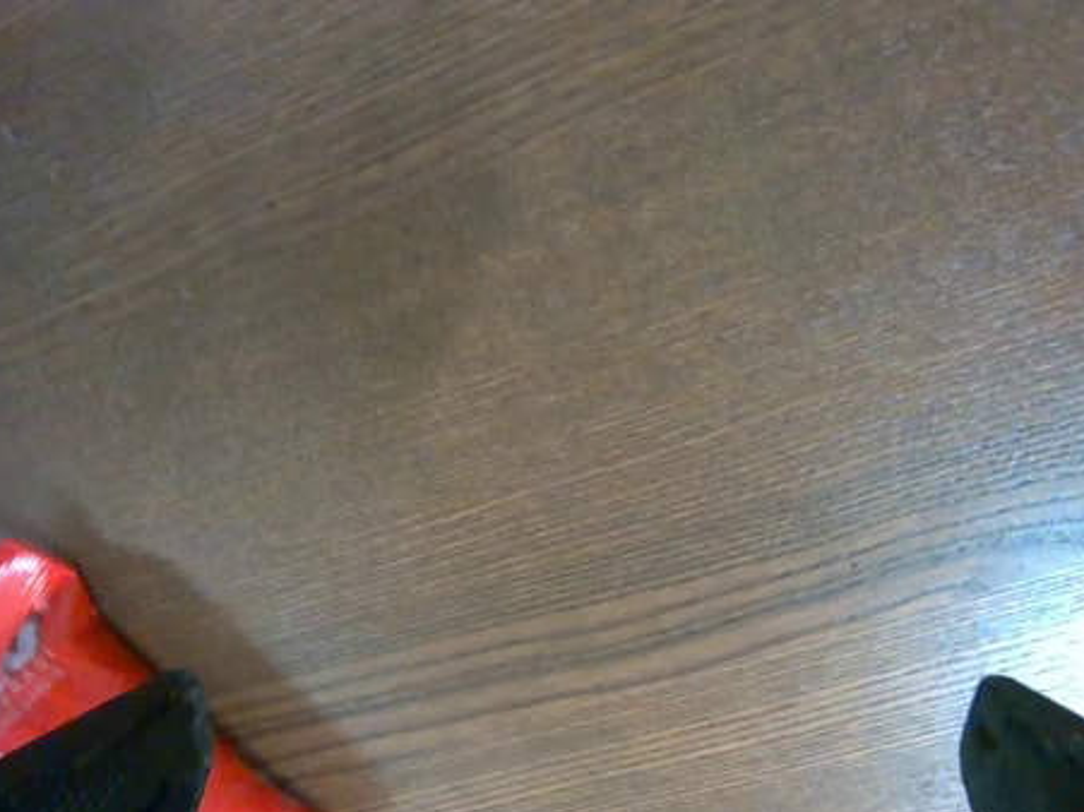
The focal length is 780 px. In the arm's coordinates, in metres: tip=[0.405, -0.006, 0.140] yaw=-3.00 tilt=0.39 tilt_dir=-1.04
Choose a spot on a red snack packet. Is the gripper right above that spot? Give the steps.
Red snack packet: at (20, 659)
Going straight down, the gripper lands at: (659, 512)
Offset right in the picture ≈ -0.211 m
Offset up in the picture ≈ -0.054 m
Picture right, in the arm's axes = (cos(yaw), sin(yaw)) = (cos(-3.00), sin(-3.00)) = (-0.990, -0.141)
Picture up, in the arm's axes = (-sin(yaw), cos(yaw)) = (0.141, -0.990)
Move = offset right · picture right + offset up · picture up = -0.211 · (-0.990, -0.141) + (-0.054) · (0.141, -0.990) = (0.201, 0.083) m
New position = tip + move = (0.405, -0.006) + (0.201, 0.083) = (0.606, 0.077) m
Distance to move = √(0.201² + 0.083²) = 0.217 m
Lined up (within 0.02 m)? 0.217 ≥ 0.02, so no
